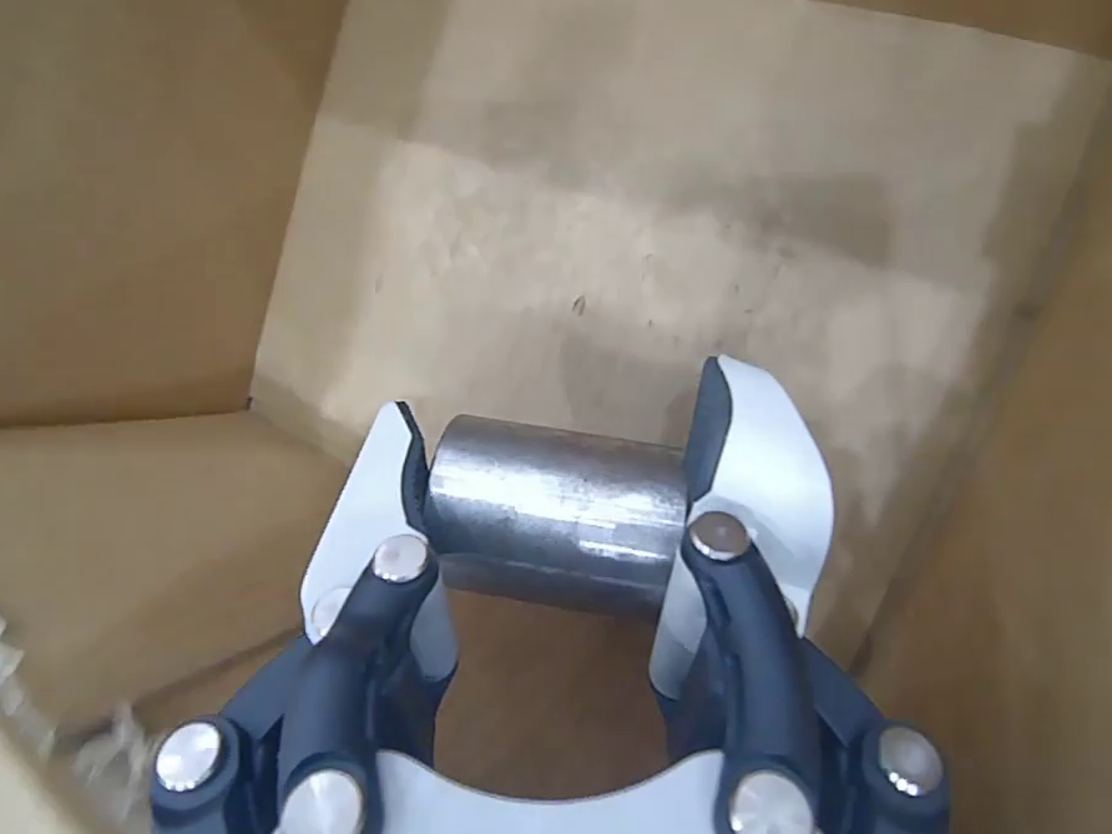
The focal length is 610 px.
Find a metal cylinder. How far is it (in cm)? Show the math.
Position in the image: (536, 514)
Endpoints: (540, 603), (567, 431)
Size in the image = √((567 − 540)² + (603 − 431)²) = 174 px
True size ≈ 3.3 cm
Depth = focal length × true size / size in the image = 610 × 3.3 / 174 = 11.6 cm
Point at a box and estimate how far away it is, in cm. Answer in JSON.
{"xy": [237, 89], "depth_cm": 23.9}
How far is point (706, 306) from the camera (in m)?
0.205
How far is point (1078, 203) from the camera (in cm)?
16.3
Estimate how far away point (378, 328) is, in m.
0.261
